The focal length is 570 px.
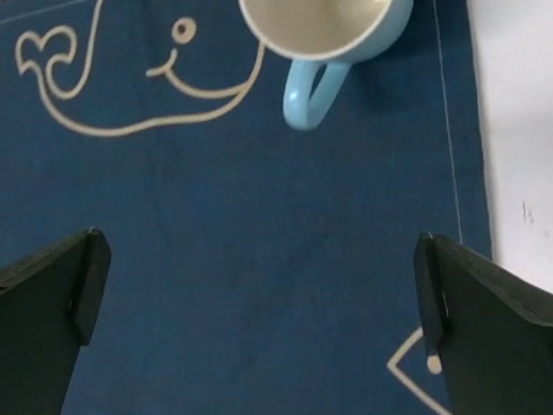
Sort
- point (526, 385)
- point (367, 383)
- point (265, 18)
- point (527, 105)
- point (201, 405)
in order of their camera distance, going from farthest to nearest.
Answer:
point (201, 405) > point (367, 383) > point (527, 105) > point (265, 18) > point (526, 385)

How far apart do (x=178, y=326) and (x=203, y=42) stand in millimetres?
215

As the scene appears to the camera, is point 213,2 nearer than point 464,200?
No

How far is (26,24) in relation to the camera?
0.461 m

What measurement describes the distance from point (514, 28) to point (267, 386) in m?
0.294

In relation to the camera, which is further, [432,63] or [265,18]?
[432,63]

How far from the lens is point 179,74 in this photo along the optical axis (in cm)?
41.4

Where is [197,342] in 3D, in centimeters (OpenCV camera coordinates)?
(-6.0, 10.2, 44.2)

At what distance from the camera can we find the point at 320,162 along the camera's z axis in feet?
1.257

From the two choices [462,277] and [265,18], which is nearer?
[462,277]

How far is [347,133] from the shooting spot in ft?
1.224

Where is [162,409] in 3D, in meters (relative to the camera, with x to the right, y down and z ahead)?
(-0.091, 0.160, 0.464)

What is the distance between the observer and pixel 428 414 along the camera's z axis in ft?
1.247

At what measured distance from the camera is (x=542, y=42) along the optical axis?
322mm

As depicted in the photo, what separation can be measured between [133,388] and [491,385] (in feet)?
1.363

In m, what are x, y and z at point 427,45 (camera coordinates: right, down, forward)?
(0.093, -0.099, 0.345)

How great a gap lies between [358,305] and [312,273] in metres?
0.038

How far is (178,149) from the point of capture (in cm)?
42.4

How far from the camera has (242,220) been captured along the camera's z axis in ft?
1.354

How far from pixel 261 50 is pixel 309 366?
223 mm

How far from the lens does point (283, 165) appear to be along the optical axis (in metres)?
0.394

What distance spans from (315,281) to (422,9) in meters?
0.192

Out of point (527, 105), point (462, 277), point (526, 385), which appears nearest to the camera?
point (526, 385)
